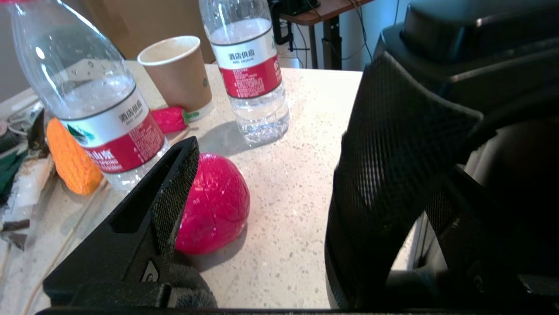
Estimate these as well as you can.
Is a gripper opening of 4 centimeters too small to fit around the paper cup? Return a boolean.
True
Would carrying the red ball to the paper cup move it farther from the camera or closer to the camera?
Farther.
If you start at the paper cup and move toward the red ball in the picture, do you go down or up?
Down.
